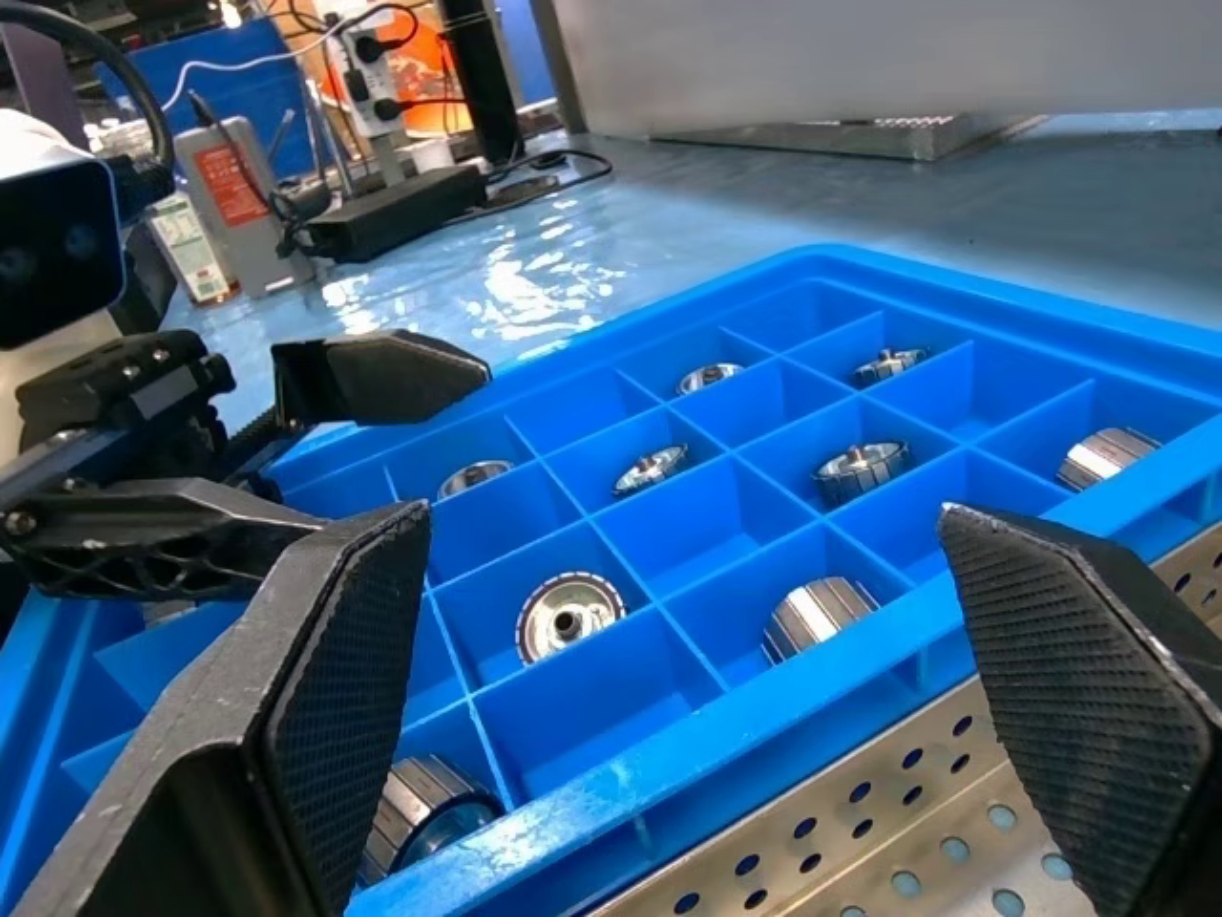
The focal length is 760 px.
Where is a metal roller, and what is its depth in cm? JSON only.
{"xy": [833, 602], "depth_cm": 19.3}
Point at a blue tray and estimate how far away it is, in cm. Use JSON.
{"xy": [694, 553], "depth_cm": 25.6}
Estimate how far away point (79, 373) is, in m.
0.174
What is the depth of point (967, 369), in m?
0.272
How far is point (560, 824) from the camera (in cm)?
12.8
